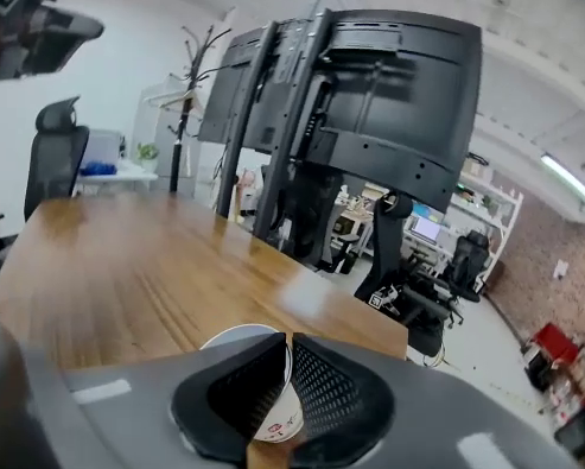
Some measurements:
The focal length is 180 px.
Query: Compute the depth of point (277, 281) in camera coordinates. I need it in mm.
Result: The z-distance from the camera to point (277, 281) is 339 millimetres.
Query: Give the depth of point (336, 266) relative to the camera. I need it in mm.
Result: The estimated depth of point (336, 266) from the camera is 1176 millimetres.
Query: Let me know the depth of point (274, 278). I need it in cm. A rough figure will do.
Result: Seen from the camera, point (274, 278) lies at a depth of 35 centimetres.
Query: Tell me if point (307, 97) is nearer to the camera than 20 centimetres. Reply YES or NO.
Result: NO
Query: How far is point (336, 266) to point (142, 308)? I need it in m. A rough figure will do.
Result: Measured in 3D, the distance from point (336, 266) to point (142, 308) is 1.12 metres.
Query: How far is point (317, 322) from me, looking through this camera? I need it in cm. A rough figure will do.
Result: Point (317, 322) appears at a camera distance of 26 centimetres.
